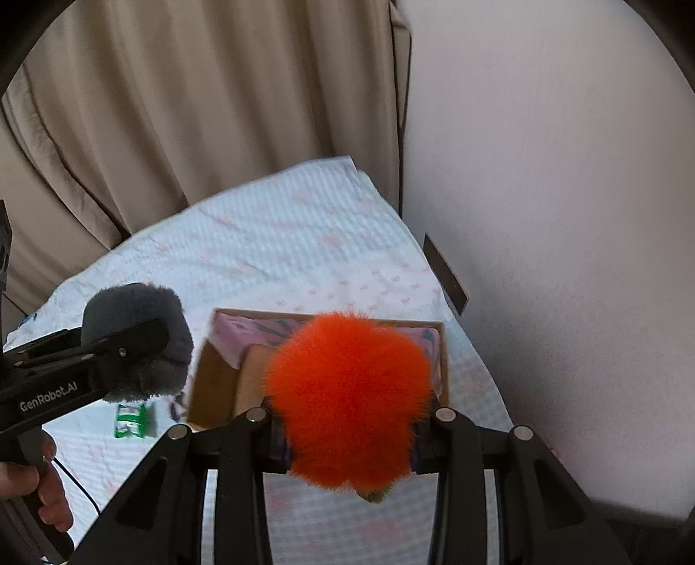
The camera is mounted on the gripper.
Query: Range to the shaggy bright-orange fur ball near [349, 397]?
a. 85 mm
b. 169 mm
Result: a
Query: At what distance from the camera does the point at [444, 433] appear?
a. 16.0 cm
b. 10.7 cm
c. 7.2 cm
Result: c
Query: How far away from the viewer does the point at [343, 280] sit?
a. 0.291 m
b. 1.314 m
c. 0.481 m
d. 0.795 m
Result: c
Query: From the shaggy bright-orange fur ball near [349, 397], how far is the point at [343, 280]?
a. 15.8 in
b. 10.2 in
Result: a
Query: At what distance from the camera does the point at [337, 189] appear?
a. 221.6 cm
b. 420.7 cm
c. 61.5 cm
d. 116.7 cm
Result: c
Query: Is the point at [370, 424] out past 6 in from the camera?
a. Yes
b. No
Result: b
